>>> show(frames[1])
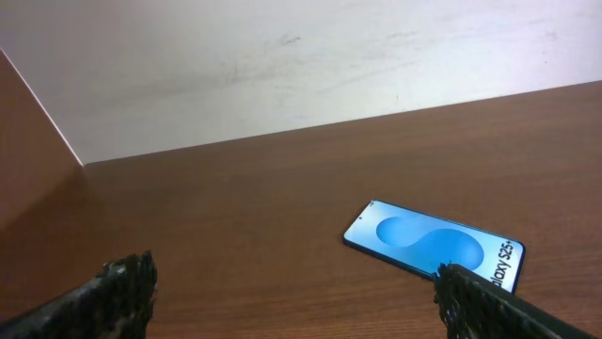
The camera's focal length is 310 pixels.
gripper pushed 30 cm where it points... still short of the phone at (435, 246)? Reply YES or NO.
NO
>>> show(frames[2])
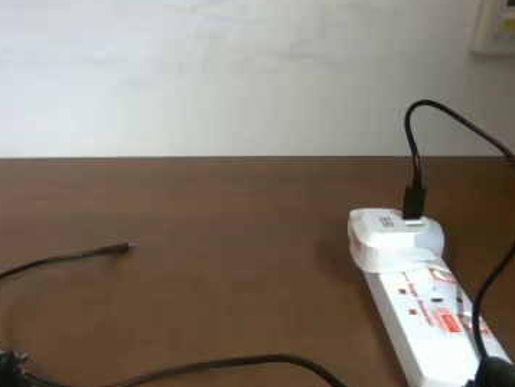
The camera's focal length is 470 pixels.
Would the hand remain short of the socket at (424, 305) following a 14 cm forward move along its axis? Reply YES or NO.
YES
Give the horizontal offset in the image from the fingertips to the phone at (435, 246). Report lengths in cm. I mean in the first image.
13.2 cm to the right
